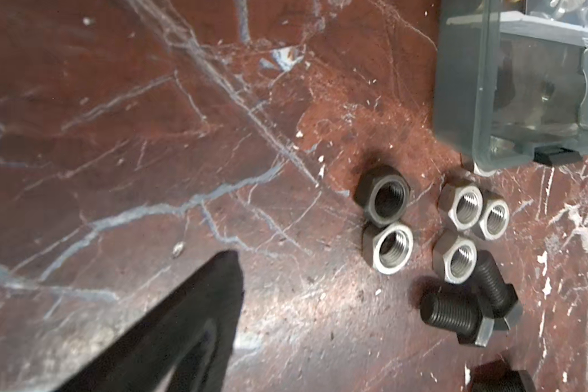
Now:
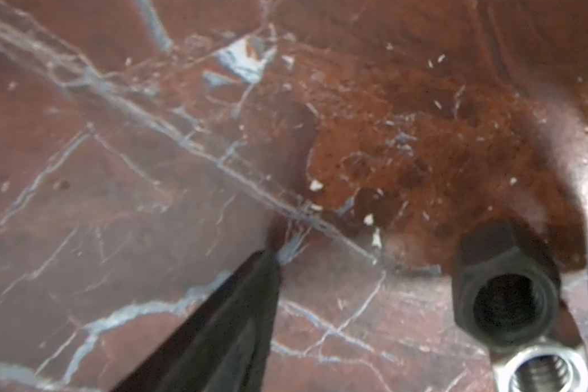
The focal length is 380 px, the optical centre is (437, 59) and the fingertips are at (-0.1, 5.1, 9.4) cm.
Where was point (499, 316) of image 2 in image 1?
[385, 205]
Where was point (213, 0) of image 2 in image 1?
[280, 25]
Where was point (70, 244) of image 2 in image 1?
[116, 152]
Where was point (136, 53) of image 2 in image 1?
[226, 38]
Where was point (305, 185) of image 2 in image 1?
[294, 133]
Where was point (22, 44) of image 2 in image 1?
[154, 13]
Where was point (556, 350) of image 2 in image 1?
[404, 228]
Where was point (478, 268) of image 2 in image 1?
[380, 179]
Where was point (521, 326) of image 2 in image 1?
[393, 213]
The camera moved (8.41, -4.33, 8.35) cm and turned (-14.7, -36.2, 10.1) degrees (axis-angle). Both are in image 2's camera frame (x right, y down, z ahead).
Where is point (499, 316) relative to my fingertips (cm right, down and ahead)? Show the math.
Same point in image 1: (385, 205)
Lens distortion: small
With the camera's turn undone = (385, 205) rotated by (14.7, 36.2, -10.1) degrees = (659, 95)
Parallax in y = 95 - 316 = -221 px
Pixels from centre = 95 - 59 = 36 px
Depth = (focal length × move down - pixels from centre × move ahead) / parallax = (380 × (-4.33) - 36 × 8.35) / (-221) = (-1645.4 - 300.6) / (-221) = -1946 / (-221) = 8.8 cm
Right of the camera ≈ 1.4 cm
Down from the camera ≈ 5.6 cm
From the fingertips = (right, down, depth) - fingertips = (1.4, 5.6, 8.8) - (-0.1, 5.1, 9.4) = (1.5, 0.5, -0.6) cm
Between the fingers? yes
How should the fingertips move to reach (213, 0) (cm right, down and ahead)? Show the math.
Same point in image 1: (280, 25)
Lens distortion: small
With the camera's turn undone = (280, 25) rotated by (14.7, 36.2, -10.1) degrees = (516, -69)
Parallax in x = 516 - 213 = 303 px
Pixels from centre = 516 - 437 = 79 px
Depth = (focal length × move right - pixels from centre × move ahead) / parallax = (380 × 8.41 - 79 × 8.35) / 303 = (3195.8 - 659.65) / 303 = 2536.15 / 303 = 8.4 cm
Right of the camera = (x - centre x) × depth / focal length = (213 - 437) × 8.4 / 380 = -5.0 cm
Down from the camera = (y - centre y) × depth / focal length = (0 - 59) × 8.4 / 380 = -1.3 cm
From the fingertips = (right, down, depth) - fingertips = (-5.0, -1.3, 8.4) - (-0.1, 5.1, 9.4) = (-4.9, -6.4, -1.0) cm
Between the fingers? no
